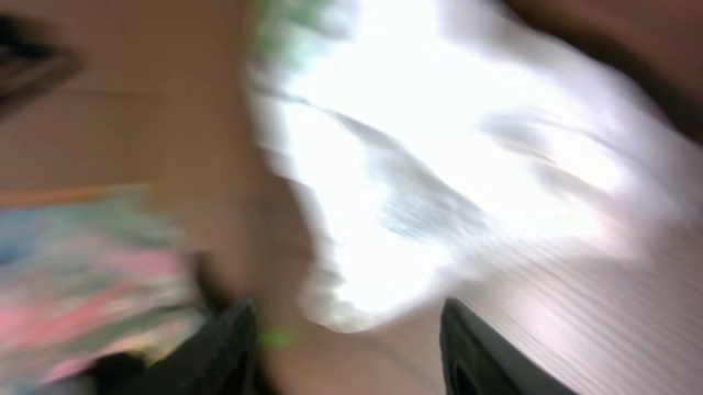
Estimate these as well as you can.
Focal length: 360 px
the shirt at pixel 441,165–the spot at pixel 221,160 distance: 285 millimeters
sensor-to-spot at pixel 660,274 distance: 126 millimeters
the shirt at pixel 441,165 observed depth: 180 millimeters
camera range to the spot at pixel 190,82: 435 millimeters
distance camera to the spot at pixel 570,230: 146 millimeters
